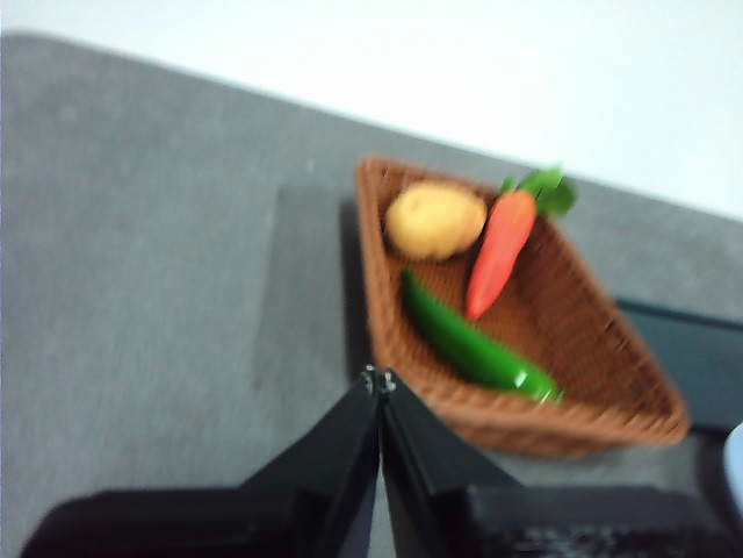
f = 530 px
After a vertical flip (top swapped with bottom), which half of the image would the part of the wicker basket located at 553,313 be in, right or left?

right

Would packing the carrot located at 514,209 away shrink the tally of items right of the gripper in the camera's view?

yes

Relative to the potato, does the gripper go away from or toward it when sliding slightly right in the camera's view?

toward

